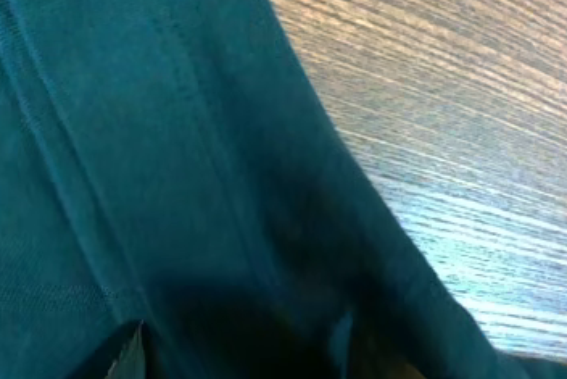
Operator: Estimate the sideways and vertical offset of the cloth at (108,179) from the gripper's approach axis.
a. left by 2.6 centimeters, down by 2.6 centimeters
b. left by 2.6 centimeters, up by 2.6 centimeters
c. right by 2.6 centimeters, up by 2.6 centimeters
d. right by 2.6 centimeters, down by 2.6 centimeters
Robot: b. left by 2.6 centimeters, up by 2.6 centimeters
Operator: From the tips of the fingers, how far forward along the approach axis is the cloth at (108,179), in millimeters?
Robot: 17 millimeters.
